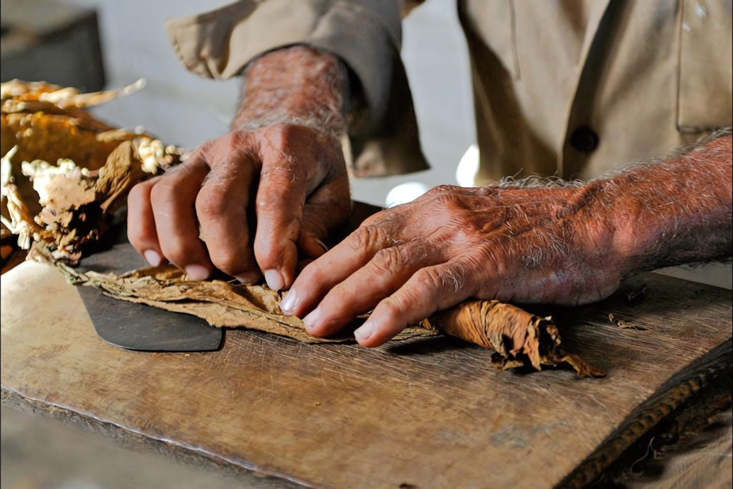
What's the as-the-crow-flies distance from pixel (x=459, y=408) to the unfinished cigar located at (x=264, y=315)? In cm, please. Approximately 13 cm.
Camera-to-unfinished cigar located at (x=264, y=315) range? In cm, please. Depth: 63 cm.
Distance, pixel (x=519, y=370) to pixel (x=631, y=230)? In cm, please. Somewhere around 10 cm.
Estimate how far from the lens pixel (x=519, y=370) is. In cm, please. Approximately 59 cm.
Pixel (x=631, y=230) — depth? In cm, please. Roughly 62 cm.
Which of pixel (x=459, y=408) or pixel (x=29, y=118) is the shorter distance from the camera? Going with pixel (x=459, y=408).
